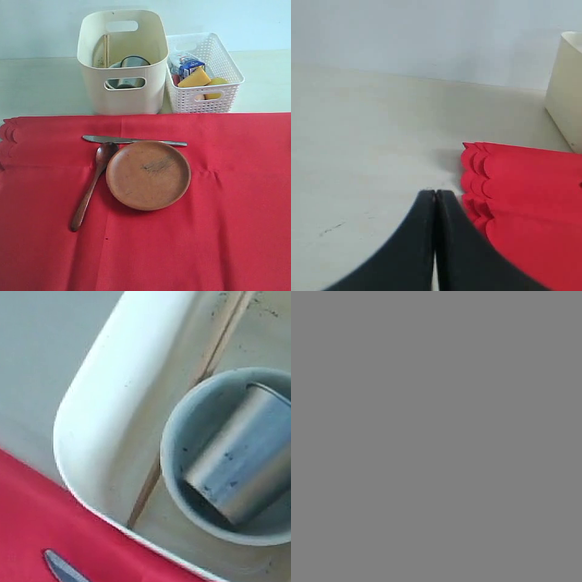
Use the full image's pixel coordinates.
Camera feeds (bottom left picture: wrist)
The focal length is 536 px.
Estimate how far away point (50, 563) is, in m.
0.423
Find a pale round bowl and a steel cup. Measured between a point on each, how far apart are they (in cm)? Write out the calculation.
Pale round bowl: at (176, 457), depth ≈ 39.0 cm
Steel cup: at (253, 452), depth ≈ 34.8 cm
Difference across the image ≈ 4.4 cm
Depth difference = 39.0 − 34.8 = 4.2 cm
Straight-line distance = √(difference across the image² + depth difference²) = √(4.4² + 4.2²) = 6.1 cm
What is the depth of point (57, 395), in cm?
47.1
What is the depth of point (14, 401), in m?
0.476
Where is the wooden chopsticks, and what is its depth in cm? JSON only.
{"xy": [218, 334], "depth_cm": 45.2}
